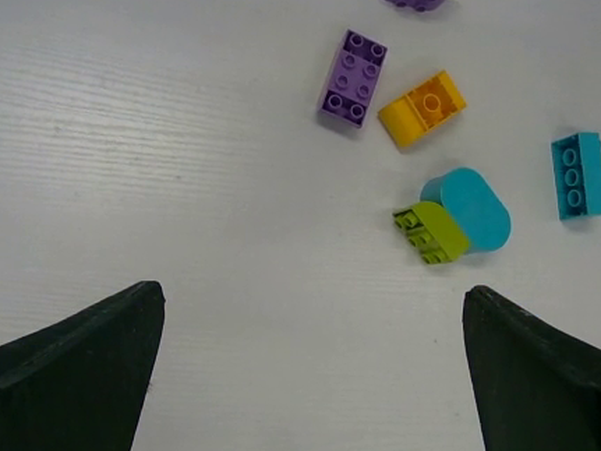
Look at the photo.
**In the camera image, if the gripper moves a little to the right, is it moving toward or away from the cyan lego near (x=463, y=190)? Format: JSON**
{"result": "toward"}

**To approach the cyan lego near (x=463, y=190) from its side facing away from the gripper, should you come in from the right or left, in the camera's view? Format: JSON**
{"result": "right"}

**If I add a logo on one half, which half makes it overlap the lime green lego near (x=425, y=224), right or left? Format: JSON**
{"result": "right"}

